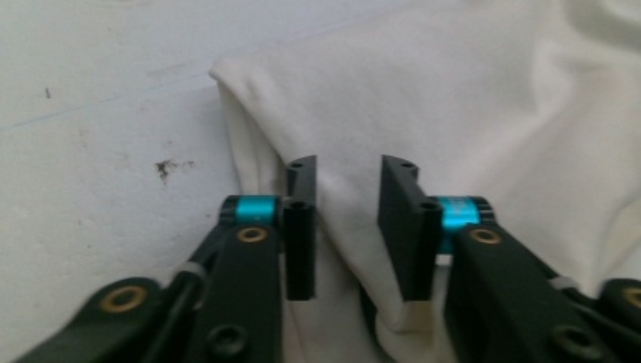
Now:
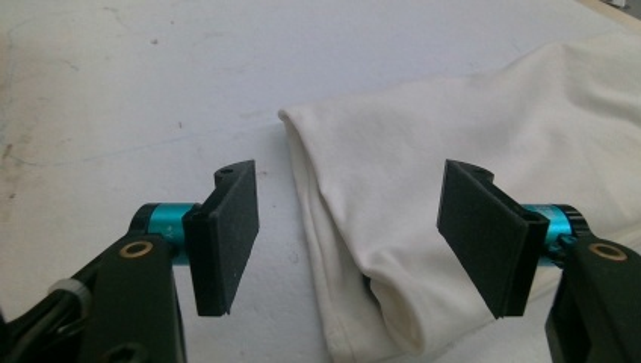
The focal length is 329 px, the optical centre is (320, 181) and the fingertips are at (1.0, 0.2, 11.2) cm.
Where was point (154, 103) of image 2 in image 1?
[0, 58]
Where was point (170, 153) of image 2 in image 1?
[31, 142]
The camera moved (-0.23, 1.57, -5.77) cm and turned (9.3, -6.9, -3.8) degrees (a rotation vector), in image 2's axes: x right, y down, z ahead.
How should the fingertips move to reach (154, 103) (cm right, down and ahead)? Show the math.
Match in image 1: (0, 58)
Lens distortion: small
With the camera's turn undone = (0, 58) rotated by (-9.3, 6.9, 3.8) degrees = (87, 108)
Shift in x = 87 - 154 = -67 px
Pixels from centre = 87 - 320 = -233 px
Depth = (focal length * move right - pixels from centre * move ahead) / shift = (329 * (-0.23) - (-233) * (-5.77)) / (-67) = (-75.67 - 1344.41) / (-67) = -1420.08 / (-67) = 21.2 cm
Right of the camera = (x - centre x) * depth / focal length = (154 - 320) * 21.2 / 329 = -10.7 cm
Down from the camera = (y - centre y) * depth / focal length = (103 - 181) * 21.2 / 329 = -5.0 cm
Offset = (right, down, depth) - fingertips = (-10.7, -5.0, 21.2) - (1.0, 0.2, 11.2) = (-11.7, -5.2, 10.0) cm
Would closing now pinch that exact spot? no
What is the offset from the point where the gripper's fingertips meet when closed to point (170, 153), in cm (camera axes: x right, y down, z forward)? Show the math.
Match in image 1: (31, 142)
Lens distortion: small
With the camera's turn undone = (31, 142) rotated by (-9.3, 6.9, 3.8) degrees = (98, 181)
Shift in x = 98 - 170 = -72 px
Pixels from centre = 98 - 320 = -222 px
Depth = (focal length * move right - pixels from centre * move ahead) / shift = (329 * (-0.23) - (-222) * (-5.77)) / (-72) = (-75.67 - 1280.94) / (-72) = -1356.61 / (-72) = 18.8 cm
Right of the camera = (x - centre x) * depth / focal length = (170 - 320) * 18.8 / 329 = -8.6 cm
Down from the camera = (y - centre y) * depth / focal length = (153 - 181) * 18.8 / 329 = -1.6 cm
Offset = (right, down, depth) - fingertips = (-8.6, -1.6, 18.8) - (1.0, 0.2, 11.2) = (-9.6, -1.8, 7.6) cm
Would closing now pinch that exact spot? no
